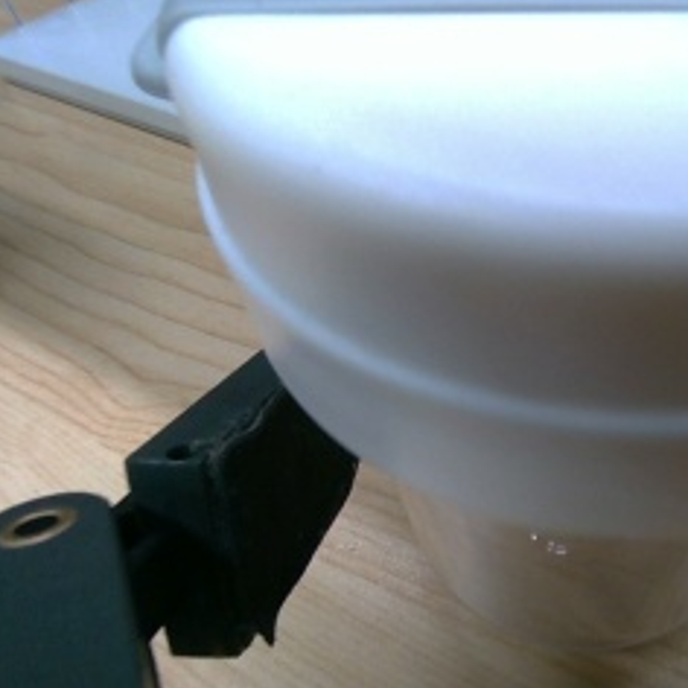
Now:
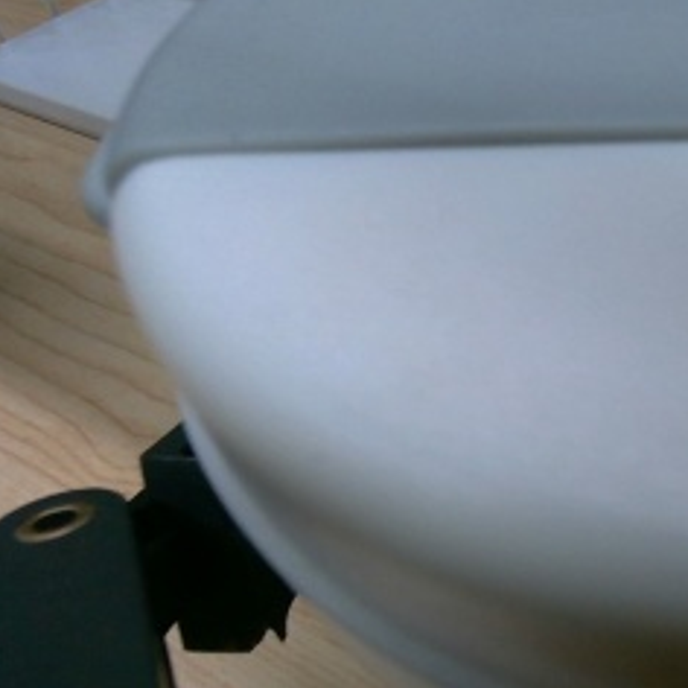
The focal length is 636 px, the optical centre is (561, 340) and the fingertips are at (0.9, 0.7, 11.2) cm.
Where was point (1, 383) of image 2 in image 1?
[17, 333]
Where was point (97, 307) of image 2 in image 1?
[108, 267]
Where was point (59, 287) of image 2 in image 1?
[73, 249]
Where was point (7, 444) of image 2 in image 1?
[23, 386]
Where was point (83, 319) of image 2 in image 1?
[94, 277]
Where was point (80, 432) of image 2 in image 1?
[92, 377]
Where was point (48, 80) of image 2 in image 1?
[61, 60]
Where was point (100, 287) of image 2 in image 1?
[111, 249]
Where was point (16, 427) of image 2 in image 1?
[31, 371]
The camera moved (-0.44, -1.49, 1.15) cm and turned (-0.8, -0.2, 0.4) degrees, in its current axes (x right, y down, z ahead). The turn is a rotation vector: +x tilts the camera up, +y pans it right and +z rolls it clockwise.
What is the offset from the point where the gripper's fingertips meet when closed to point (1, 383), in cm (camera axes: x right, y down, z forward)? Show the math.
Same point in image 1: (17, 333)
Lens distortion: small
Without the rotation = (17, 333) rotated by (0.8, 0.2, -0.4) degrees = (21, 328)
Shift in y = 328 - 383 = -55 px
Pixels from centre = 328 - 340 = -12 px
Depth = (focal length × move down - pixels from centre × move ahead) / shift = (636 × (-1.49) - (-12) × 1.15) / (-55) = (-947.64 - (-13.8)) / (-55) = -933.84 / (-55) = 17.0 cm
Right of the camera = (x - centre x) × depth / focal length = (1 - 561) × 17.0 / 636 = -15.0 cm
Down from the camera = (y - centre y) × depth / focal length = (383 - 340) × 17.0 / 636 = 1.1 cm
From the fingertips = (right, down, depth) - fingertips = (-15.0, 1.1, 17.0) - (0.9, 0.7, 11.2) = (-15.9, 0.4, 5.8) cm
If I closed now, would that point be between the fingertips? no
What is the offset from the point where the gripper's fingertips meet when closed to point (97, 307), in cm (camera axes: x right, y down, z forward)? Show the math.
Same point in image 1: (108, 267)
Lens distortion: small
Without the rotation = (108, 267) rotated by (0.8, 0.2, -0.4) degrees = (110, 261)
Shift in y = 261 - 307 = -46 px
Pixels from centre = 261 - 340 = -79 px
Depth = (focal length × move down - pixels from centre × move ahead) / shift = (636 × (-1.49) - (-79) × 1.15) / (-46) = (-947.64 - (-90.85)) / (-46) = -856.79 / (-46) = 18.6 cm
Right of the camera = (x - centre x) × depth / focal length = (97 - 561) × 18.6 / 636 = -13.6 cm
Down from the camera = (y - centre y) × depth / focal length = (307 - 340) × 18.6 / 636 = -1.0 cm
From the fingertips = (right, down, depth) - fingertips = (-13.6, -1.0, 18.6) - (0.9, 0.7, 11.2) = (-14.5, -1.7, 7.4) cm
If I closed now, would that point be between the fingertips? no
